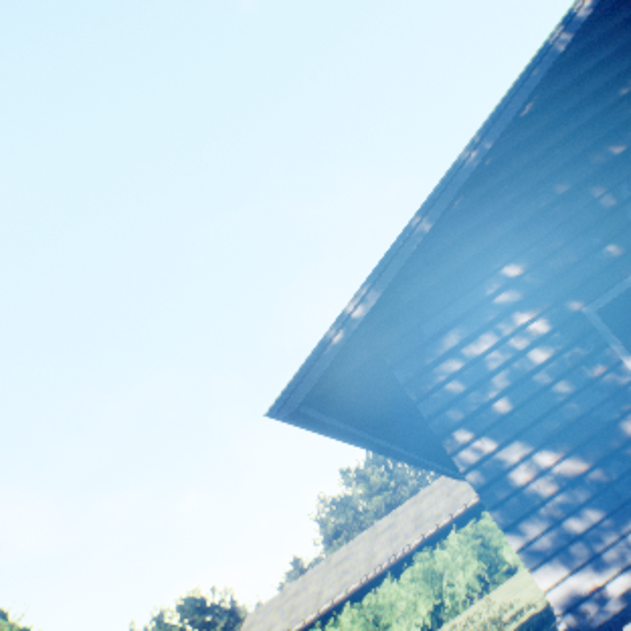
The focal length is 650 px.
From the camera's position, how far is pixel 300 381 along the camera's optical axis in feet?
22.7

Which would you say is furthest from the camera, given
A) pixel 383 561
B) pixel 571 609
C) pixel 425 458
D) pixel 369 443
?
pixel 383 561

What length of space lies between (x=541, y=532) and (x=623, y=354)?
80.8 inches

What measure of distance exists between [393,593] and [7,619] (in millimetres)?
20091

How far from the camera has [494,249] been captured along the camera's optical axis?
7.24 m

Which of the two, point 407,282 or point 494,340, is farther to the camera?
point 407,282

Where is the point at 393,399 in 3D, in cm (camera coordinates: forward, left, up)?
(932, -118, -122)

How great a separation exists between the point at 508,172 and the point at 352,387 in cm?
316

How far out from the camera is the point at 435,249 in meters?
7.46

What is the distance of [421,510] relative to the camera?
32312 mm

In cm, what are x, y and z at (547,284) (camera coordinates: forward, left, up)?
(693, -261, 35)

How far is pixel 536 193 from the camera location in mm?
7262

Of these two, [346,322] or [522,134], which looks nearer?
[346,322]

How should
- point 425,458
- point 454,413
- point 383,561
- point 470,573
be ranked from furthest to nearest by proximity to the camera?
1. point 383,561
2. point 470,573
3. point 425,458
4. point 454,413

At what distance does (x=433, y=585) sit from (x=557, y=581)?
22084 mm

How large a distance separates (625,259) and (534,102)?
7.50 feet

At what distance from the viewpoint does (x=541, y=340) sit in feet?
22.3

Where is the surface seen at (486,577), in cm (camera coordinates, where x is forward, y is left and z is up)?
(2568, -712, -1079)

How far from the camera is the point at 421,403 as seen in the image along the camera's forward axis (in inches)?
276

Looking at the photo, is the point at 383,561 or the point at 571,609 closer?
the point at 571,609

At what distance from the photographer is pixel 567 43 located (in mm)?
7100

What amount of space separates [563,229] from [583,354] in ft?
4.84

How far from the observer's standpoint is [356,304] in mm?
6941
